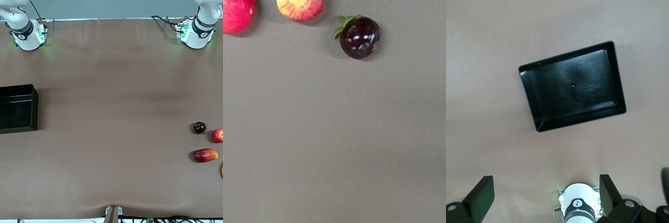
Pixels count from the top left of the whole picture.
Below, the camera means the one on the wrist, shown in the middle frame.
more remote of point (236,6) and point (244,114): point (244,114)
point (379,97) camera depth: 642 mm
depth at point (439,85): 639 mm
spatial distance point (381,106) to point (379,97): 15 mm
